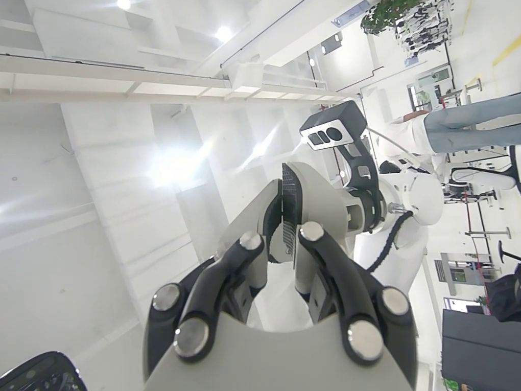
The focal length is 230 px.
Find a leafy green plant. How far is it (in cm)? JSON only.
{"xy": [398, 2], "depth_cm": 447.0}
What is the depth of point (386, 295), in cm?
7.0
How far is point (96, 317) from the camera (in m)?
4.089
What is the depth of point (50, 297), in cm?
375.0
